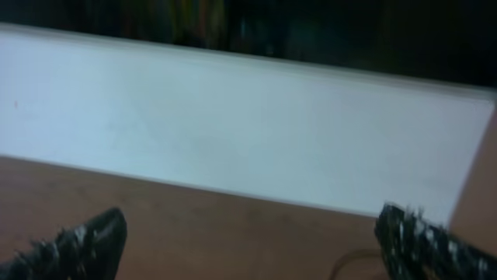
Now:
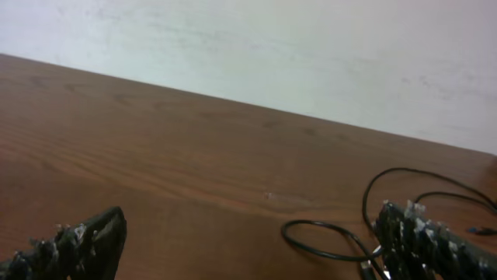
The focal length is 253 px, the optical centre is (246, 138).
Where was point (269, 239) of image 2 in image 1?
out of view
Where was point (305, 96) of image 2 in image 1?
[280, 187]
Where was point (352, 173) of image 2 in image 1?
[318, 262]
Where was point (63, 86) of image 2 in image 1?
[74, 189]
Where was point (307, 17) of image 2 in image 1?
[276, 130]
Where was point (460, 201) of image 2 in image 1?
out of view
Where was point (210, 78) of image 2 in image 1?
[200, 175]
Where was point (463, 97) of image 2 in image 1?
[406, 186]
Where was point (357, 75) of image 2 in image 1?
[320, 171]
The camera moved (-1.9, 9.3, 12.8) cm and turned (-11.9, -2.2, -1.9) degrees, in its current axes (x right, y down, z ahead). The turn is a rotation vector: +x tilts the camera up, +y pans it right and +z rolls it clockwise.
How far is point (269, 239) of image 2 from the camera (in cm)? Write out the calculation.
Same point in image 1: out of view, so can't triangulate
Depth by eye ~ 29.5 cm
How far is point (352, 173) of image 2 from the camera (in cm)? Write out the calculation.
Same point in image 1: (318, 262)
Lens distortion: small
With the camera's turn undone = (318, 262) rotated by (11.9, 2.2, 1.9) degrees = (320, 205)
Disparity in x = 320 - 352 = -32 px
Pixels from centre = 320 - 246 = 74 px
Depth = (focal length * move right - pixels from centre * move ahead) / disparity = (253 * (-1.9) - 74 * 12.8) / (-32) = (-480.7 - 947.2) / (-32) = -1427.9 / (-32) = 44.6 cm
